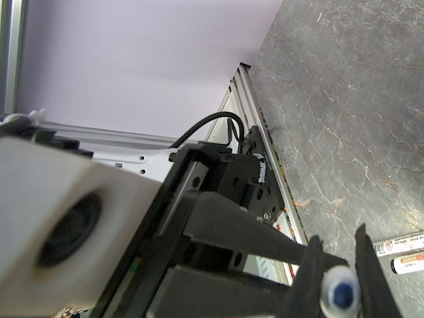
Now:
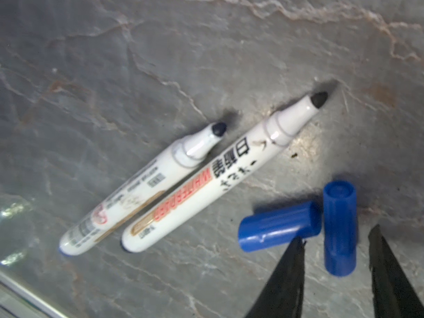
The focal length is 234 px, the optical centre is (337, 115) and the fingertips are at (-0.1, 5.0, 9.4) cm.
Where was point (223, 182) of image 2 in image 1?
out of view
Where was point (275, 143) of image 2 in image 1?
out of view
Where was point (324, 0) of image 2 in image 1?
out of view
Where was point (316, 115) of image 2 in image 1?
out of view
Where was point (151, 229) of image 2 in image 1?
[413, 264]
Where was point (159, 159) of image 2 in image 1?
out of view
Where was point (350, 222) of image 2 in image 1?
out of view
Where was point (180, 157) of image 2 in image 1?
out of view
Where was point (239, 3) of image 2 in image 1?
out of view
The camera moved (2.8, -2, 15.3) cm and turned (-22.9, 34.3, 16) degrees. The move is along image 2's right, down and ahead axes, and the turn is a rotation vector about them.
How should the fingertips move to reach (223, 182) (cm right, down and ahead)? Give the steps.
In image 1: out of view, so can't triangulate
Depth ≈ 9.2 cm
Right of the camera = (x − centre x) × depth / focal length = (223 − 337) × 9.2 / 234 = -4.5 cm
Down from the camera = (y − centre y) × depth / focal length = (182 − 115) × 9.2 / 234 = 2.6 cm
Offset = (right, down, depth) − fingertips = (-4.5, 2.6, 9.2) − (-0.1, 5.0, 9.4) = (-4.4, -2.4, -0.2) cm
Would closing now pinch that exact spot? no
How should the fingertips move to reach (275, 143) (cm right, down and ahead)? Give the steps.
In image 1: out of view, so can't triangulate
Depth ≈ 8.5 cm
Right of the camera = (x − centre x) × depth / focal length = (275 − 337) × 8.5 / 234 = -2.3 cm
Down from the camera = (y − centre y) × depth / focal length = (143 − 115) × 8.5 / 234 = 1.0 cm
Offset = (right, down, depth) − fingertips = (-2.3, 1.0, 8.5) − (-0.1, 5.0, 9.4) = (-2.2, -4.0, -0.9) cm
Would closing now pinch that exact spot? no
